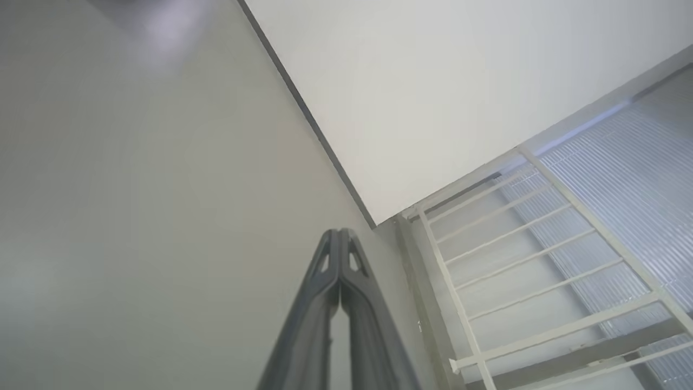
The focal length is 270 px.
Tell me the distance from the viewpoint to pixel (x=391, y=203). The depth of pixel (x=391, y=203) is 149 cm.
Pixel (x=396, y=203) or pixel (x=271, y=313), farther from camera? Between pixel (x=396, y=203) and pixel (x=271, y=313), the one lying at greater depth is pixel (x=396, y=203).
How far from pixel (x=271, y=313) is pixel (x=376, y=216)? Pixel (x=376, y=216) and pixel (x=271, y=313) sit about 95 cm from each other.
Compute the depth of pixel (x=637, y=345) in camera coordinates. Seen from the camera, pixel (x=637, y=345) lies at a depth of 87 cm.
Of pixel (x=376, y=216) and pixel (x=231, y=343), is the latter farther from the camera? No
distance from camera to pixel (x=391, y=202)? The distance between the lens and pixel (x=391, y=202) is 149 cm.
